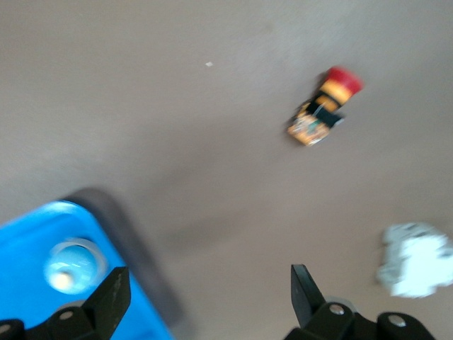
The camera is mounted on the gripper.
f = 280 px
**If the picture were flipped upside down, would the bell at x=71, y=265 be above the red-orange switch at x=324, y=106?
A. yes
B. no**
A.

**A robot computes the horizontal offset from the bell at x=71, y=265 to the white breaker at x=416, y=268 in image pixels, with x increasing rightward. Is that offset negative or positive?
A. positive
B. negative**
A.

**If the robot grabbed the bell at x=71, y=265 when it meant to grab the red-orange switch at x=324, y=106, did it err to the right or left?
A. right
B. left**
B.

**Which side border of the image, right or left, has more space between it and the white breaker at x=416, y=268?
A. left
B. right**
A.

